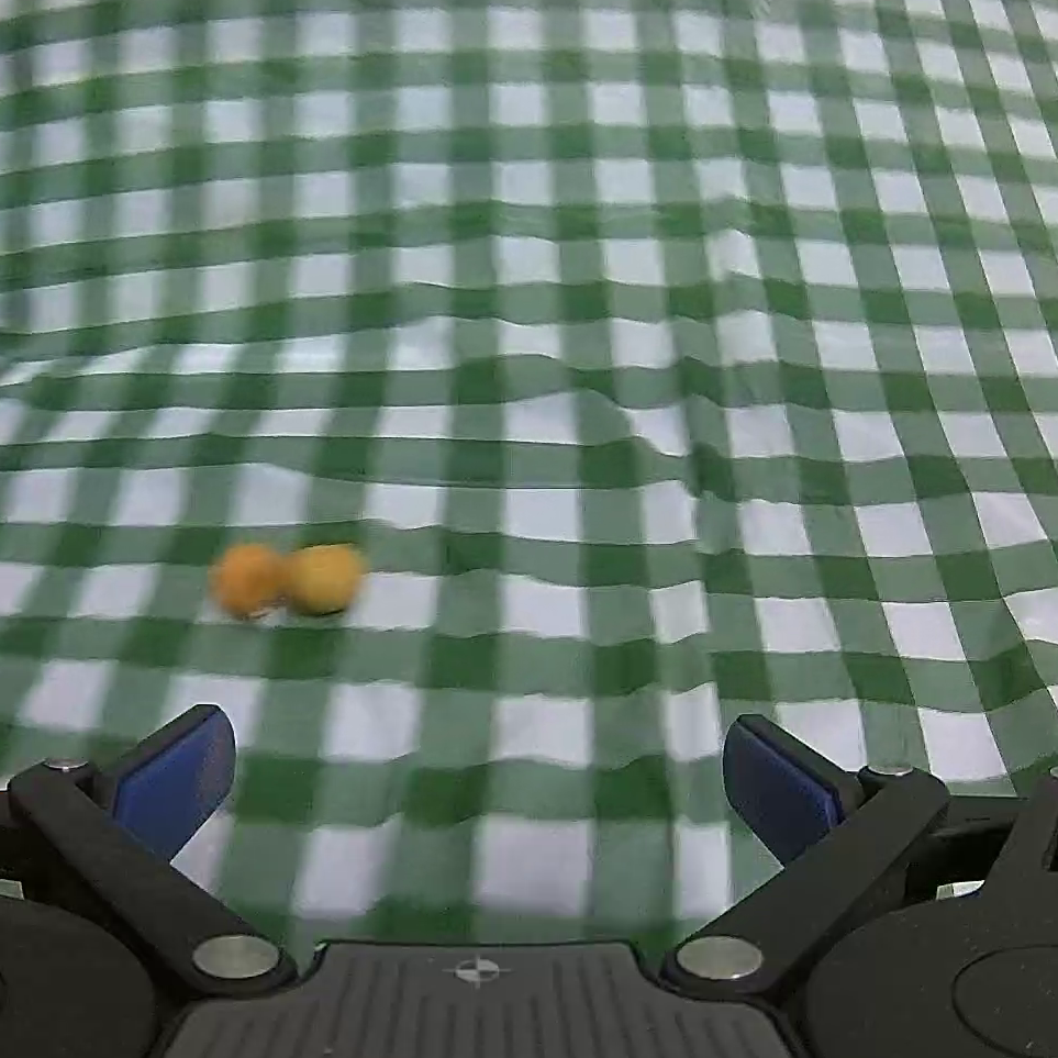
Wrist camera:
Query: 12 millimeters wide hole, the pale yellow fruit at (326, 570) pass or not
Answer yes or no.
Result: No
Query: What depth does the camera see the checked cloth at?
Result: 430 millimeters
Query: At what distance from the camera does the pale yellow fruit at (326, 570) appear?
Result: 306 millimeters
